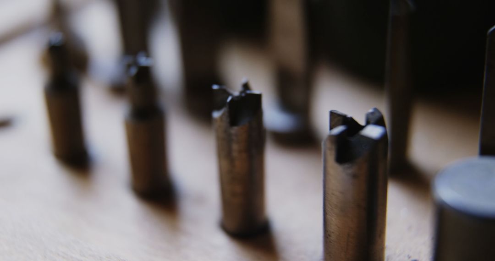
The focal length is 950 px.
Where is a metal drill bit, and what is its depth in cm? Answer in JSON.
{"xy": [240, 160], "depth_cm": 25.7}
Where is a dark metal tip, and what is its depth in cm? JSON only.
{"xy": [355, 134], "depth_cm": 22.6}
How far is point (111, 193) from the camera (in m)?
0.293
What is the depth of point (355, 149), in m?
0.222
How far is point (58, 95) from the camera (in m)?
0.303
